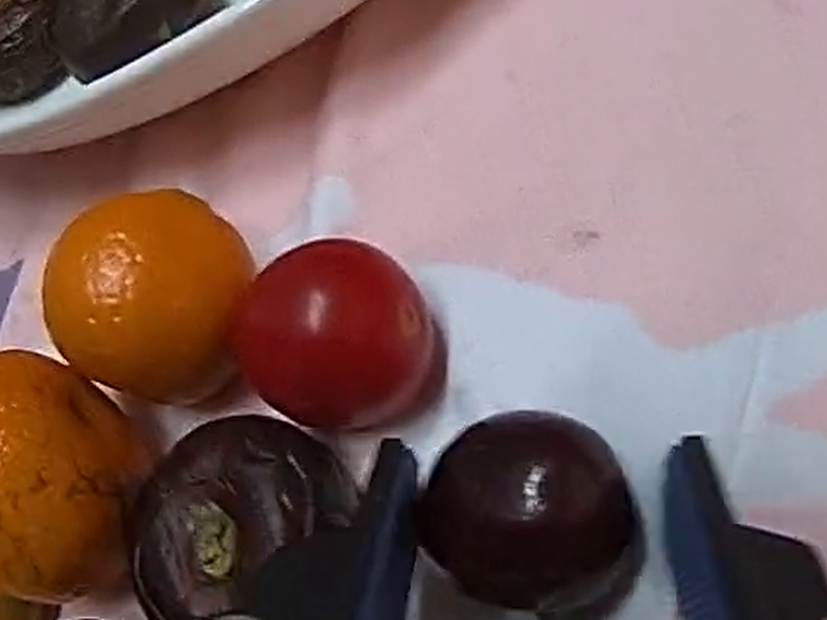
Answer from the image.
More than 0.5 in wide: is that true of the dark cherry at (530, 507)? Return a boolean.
true

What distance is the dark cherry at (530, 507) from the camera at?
approx. 11.1 cm

